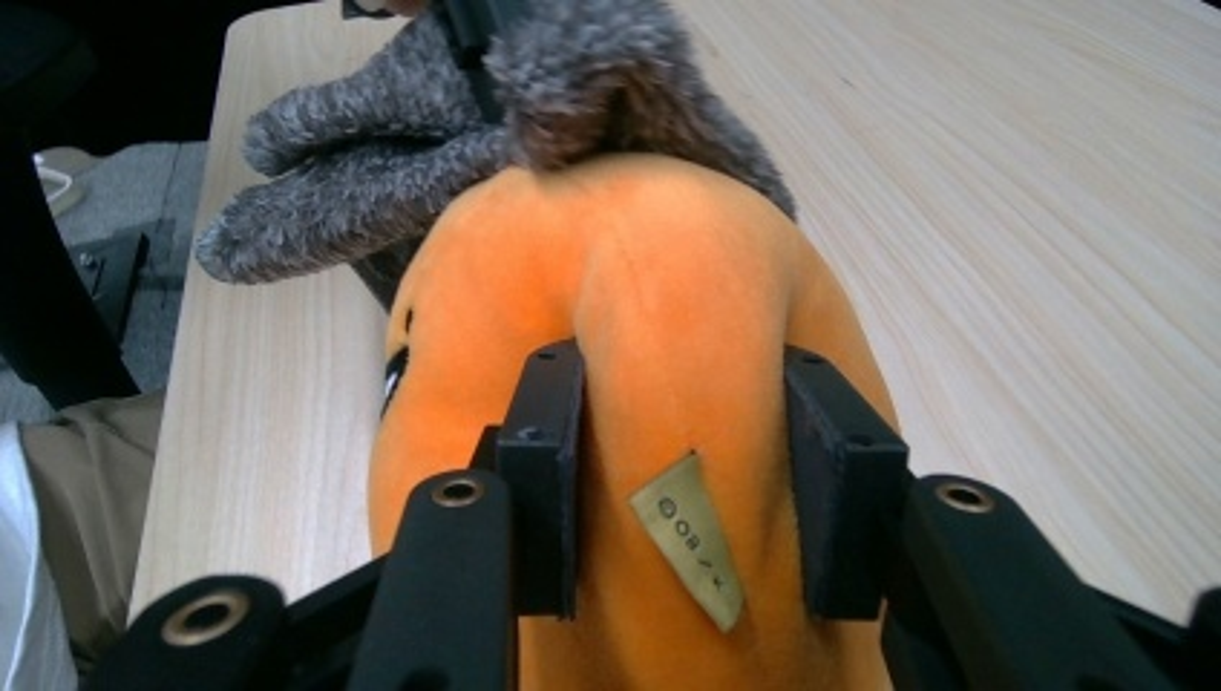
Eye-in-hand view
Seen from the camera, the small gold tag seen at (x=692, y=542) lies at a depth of 8.1 centimetres.
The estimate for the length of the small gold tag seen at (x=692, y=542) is 1.9 centimetres.
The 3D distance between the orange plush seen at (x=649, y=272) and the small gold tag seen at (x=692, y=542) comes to 3.7 centimetres.
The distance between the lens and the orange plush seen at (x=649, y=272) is 8.8 centimetres.
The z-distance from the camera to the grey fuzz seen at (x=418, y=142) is 14.3 centimetres.
